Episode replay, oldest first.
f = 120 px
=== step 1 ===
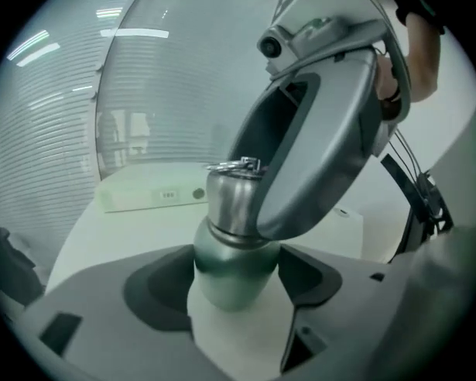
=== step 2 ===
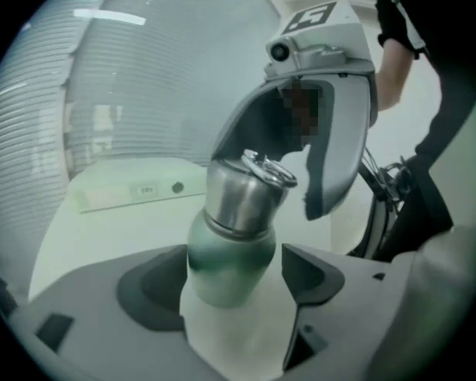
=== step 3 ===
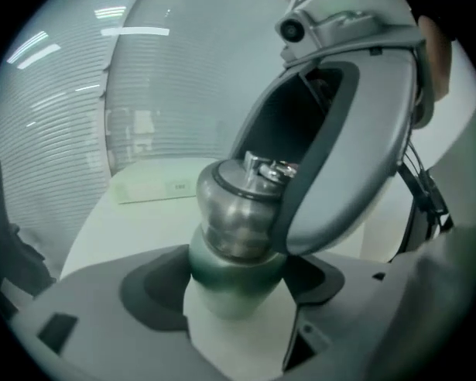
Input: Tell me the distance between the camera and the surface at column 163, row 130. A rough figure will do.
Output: 38 cm
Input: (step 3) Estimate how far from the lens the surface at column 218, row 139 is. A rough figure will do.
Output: 52 cm
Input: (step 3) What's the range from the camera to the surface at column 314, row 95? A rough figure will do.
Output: 8 cm
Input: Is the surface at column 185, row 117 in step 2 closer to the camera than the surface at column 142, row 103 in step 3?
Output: no
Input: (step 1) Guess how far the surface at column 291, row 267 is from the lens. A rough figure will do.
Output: 6 cm
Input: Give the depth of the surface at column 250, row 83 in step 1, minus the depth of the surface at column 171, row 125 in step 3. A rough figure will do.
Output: 7 cm
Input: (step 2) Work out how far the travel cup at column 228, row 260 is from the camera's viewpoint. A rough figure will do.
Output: 6 cm
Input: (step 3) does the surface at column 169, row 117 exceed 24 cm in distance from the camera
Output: yes
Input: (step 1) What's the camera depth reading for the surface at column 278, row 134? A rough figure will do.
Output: 10 cm
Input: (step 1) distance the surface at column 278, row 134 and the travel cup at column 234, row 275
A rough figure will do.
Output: 12 cm
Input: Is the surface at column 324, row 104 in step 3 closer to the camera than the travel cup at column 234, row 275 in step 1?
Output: no
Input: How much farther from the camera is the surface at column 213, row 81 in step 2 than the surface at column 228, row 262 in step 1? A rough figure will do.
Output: 37 cm
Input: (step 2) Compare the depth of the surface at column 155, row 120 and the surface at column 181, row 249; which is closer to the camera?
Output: the surface at column 181, row 249
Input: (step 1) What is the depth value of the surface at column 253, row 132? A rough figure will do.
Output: 10 cm
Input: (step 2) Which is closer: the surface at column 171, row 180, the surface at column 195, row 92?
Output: the surface at column 171, row 180
